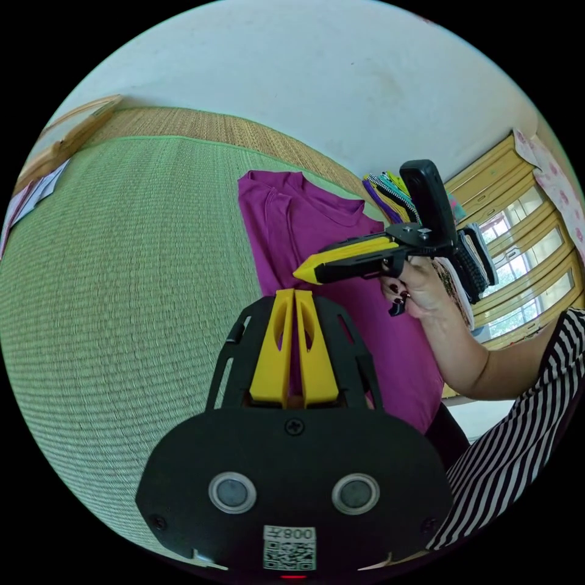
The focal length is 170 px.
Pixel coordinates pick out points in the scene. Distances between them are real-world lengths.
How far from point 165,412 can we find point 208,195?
25.9 centimetres

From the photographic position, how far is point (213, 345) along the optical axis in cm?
14.3

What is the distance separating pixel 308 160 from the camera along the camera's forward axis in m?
0.447

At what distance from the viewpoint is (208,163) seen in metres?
0.220

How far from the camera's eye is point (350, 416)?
0.049 metres

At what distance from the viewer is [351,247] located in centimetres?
16.7

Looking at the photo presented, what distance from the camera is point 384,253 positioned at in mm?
139

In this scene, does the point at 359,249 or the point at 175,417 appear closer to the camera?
the point at 175,417

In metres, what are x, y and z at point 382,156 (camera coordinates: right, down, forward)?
(0.455, -0.728, 0.628)

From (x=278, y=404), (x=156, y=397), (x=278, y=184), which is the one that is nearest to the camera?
(x=278, y=404)

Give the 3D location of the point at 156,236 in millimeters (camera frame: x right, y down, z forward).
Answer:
(-148, -66, 142)

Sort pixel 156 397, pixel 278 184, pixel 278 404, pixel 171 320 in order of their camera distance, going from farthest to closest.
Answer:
pixel 278 184 > pixel 171 320 > pixel 156 397 > pixel 278 404

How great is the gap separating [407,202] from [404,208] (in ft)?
0.103

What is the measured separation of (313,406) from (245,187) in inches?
11.37

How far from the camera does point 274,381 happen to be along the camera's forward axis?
0.067 m

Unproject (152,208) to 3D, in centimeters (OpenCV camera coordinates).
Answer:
(-17.1, -10.8, 14.6)

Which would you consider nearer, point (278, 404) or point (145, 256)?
point (278, 404)

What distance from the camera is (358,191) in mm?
592

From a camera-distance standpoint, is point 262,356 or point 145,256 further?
point 145,256

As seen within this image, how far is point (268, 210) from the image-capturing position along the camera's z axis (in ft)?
0.763

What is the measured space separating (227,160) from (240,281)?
25.7cm

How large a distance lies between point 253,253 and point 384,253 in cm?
14.7

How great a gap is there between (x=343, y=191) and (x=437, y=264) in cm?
47.7
